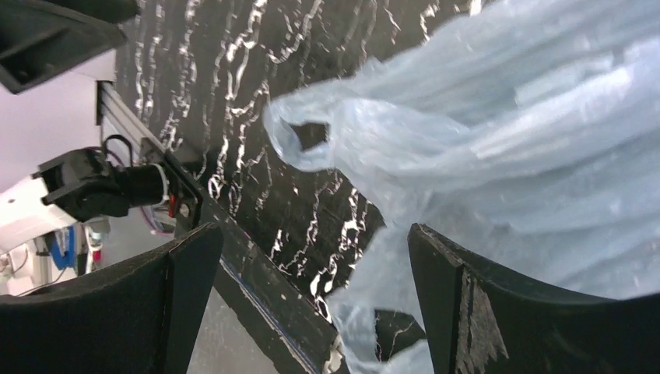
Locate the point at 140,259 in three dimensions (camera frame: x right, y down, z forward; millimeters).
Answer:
(-57, 21, 100)

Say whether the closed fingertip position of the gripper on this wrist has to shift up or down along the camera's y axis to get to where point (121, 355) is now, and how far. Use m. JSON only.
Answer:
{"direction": "down", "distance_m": 0.021}

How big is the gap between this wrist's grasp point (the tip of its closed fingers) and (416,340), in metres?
0.18

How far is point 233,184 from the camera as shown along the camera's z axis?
41.5 centimetres

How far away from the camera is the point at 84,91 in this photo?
0.67 meters

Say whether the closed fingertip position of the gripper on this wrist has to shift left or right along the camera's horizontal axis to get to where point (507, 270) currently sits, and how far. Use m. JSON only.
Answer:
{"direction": "right", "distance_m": 0.056}

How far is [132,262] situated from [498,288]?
9.8 centimetres

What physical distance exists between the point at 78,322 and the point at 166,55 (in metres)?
0.51

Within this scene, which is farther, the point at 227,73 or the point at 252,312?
the point at 252,312

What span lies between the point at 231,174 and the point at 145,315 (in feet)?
1.11

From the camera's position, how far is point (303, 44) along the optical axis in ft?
1.01

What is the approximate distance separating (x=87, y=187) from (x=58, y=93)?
1.199 ft

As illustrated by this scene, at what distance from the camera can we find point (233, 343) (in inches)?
18.60

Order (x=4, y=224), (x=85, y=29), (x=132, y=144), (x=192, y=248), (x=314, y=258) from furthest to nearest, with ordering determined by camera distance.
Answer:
(x=132, y=144), (x=4, y=224), (x=314, y=258), (x=85, y=29), (x=192, y=248)

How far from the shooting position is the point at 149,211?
0.60 meters

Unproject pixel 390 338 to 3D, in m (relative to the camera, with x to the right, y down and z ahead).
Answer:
(0.052, 0.128, 0.290)

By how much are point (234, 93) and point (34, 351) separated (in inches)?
14.35

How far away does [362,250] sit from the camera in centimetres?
29.7

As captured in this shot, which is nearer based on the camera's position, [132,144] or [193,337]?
[193,337]

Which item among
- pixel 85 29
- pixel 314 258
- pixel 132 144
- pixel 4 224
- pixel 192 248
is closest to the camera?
pixel 192 248

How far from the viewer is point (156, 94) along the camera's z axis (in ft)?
1.71

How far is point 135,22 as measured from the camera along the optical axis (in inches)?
21.11

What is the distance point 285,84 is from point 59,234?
90.3 centimetres

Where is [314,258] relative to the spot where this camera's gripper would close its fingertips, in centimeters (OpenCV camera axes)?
(-0.9, 5.0, 18.9)

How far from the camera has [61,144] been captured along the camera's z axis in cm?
68.5

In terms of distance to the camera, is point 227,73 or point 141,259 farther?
point 227,73

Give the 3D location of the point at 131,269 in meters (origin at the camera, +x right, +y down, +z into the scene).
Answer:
(-0.053, 0.021, 0.090)
